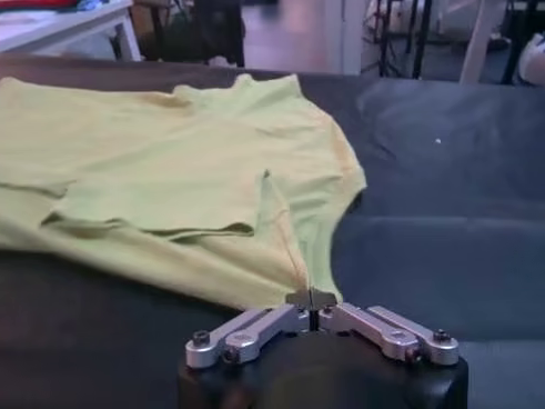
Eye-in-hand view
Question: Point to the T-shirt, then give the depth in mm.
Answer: x=158, y=167, 379mm

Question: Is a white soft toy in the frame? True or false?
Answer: False.

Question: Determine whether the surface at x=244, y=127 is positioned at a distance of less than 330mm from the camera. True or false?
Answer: False.

